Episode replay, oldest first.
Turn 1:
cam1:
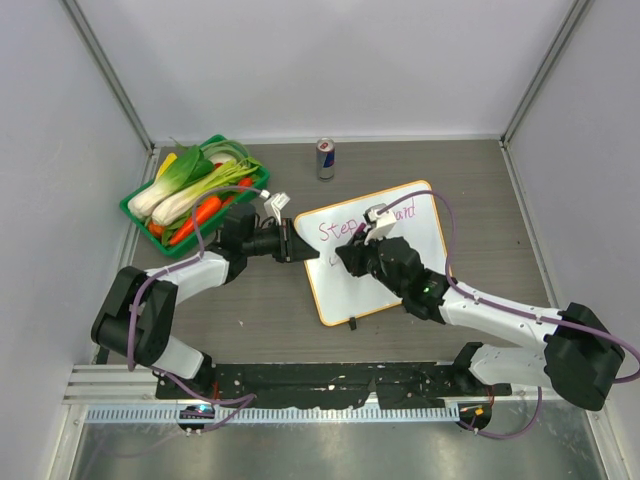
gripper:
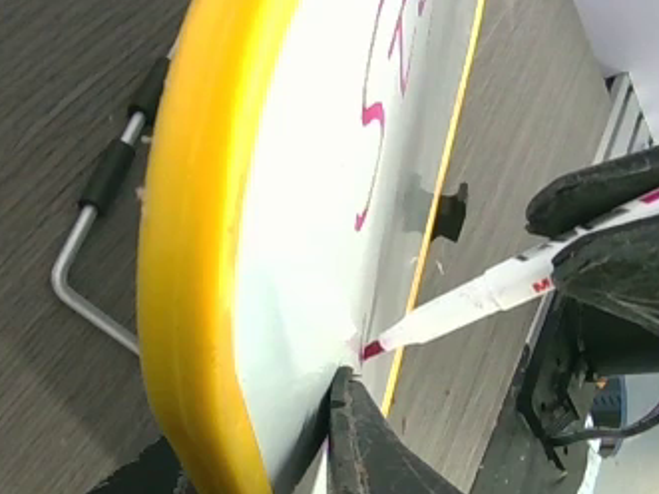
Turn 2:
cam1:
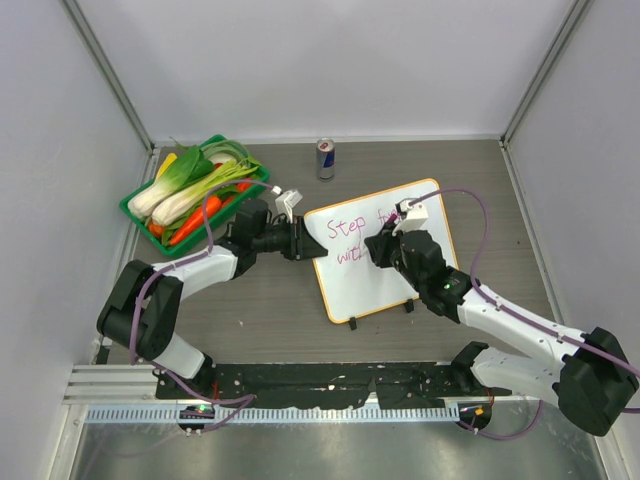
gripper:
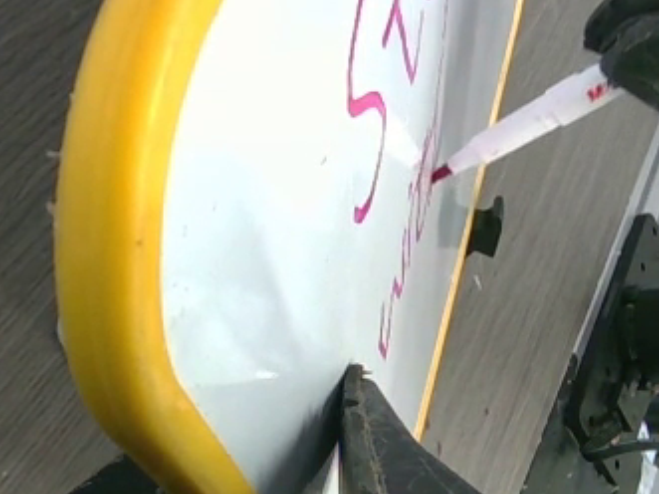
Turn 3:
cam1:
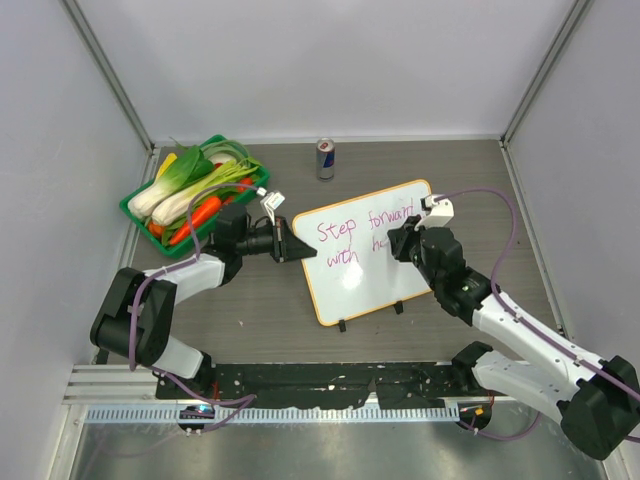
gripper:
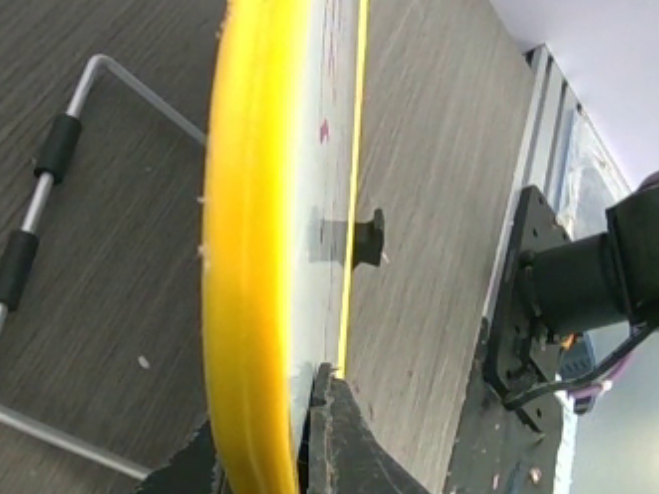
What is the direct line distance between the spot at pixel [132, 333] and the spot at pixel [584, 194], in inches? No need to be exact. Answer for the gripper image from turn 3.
21 inches
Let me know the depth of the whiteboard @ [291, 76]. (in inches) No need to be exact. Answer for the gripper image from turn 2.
4 inches
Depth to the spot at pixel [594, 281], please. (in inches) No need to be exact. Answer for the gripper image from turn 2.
20 inches
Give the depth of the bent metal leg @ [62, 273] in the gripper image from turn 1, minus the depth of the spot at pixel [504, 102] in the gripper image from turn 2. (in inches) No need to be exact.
-9 inches
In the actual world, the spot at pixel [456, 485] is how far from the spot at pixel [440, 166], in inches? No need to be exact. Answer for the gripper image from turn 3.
8 inches
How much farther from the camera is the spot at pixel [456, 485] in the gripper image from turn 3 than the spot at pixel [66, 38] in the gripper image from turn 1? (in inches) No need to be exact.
6 inches
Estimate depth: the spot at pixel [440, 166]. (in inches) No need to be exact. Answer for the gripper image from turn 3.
21 inches
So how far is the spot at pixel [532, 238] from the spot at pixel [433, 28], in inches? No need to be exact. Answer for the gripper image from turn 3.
7 inches
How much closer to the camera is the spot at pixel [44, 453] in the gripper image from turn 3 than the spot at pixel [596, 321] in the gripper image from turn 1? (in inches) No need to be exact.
11 inches
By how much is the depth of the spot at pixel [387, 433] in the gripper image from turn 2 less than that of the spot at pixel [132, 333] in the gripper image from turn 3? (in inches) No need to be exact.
7 inches
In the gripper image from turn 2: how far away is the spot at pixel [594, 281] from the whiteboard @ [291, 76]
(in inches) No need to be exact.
18 inches
